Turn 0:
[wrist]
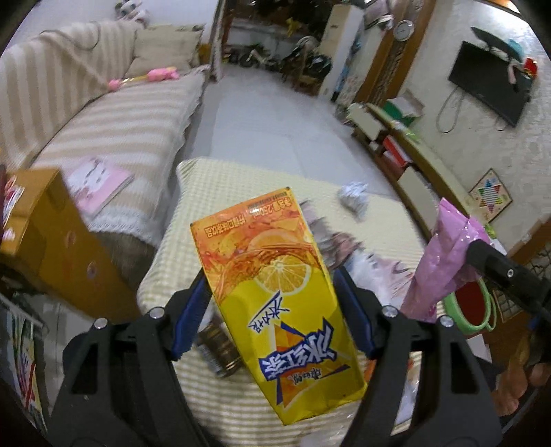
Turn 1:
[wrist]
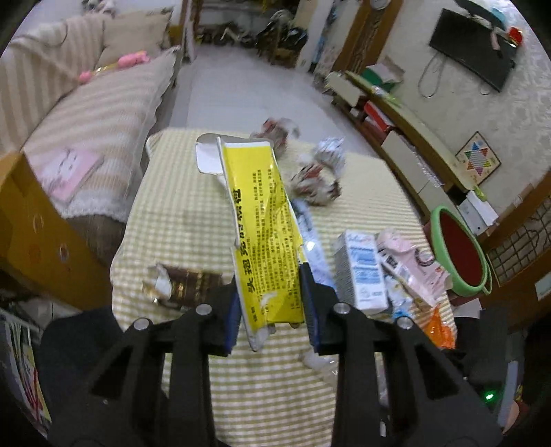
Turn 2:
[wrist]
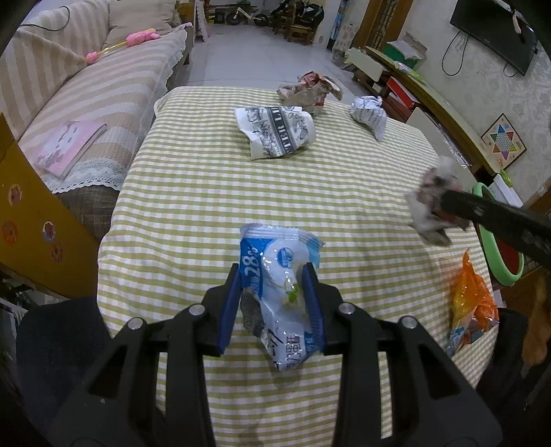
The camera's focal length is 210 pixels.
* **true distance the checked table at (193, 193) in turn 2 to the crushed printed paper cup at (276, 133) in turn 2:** 11.1 cm
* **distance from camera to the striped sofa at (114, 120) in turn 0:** 55.9 cm
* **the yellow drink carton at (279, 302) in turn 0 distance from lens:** 9.2 cm
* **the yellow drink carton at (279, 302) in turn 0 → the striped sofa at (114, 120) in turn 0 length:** 85.4 cm
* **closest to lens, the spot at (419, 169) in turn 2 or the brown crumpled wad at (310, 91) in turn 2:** the brown crumpled wad at (310, 91) in turn 2
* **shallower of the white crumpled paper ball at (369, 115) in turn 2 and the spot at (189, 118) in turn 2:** the spot at (189, 118) in turn 2
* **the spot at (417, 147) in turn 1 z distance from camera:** 112.6 cm
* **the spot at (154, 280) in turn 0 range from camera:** 23.3 cm
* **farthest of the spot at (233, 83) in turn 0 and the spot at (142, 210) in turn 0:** the spot at (233, 83) in turn 0
